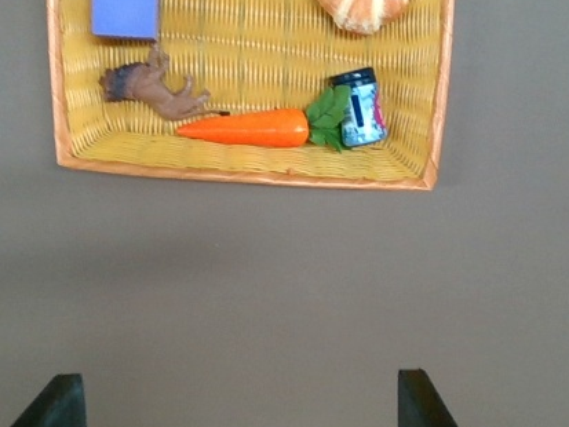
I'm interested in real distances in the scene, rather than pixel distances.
Q: How far from pixel (58, 226) is pixel (131, 65)?
A: 204 millimeters.
Q: So how far away from us is pixel (58, 226) in this picture?
A: 606 millimeters.
Q: Can you tell how far pixel (212, 43) is from the camera?
A: 572 millimeters.
Q: Pixel (431, 69) vs pixel (273, 285): is the first one nearer the camera?
A: Yes.
Q: Tell me: pixel (386, 369) or pixel (131, 65), which is nearer the camera?
A: Pixel (131, 65).
Q: Checking: how far is pixel (323, 426) from my camera right now?
A: 688 millimeters.
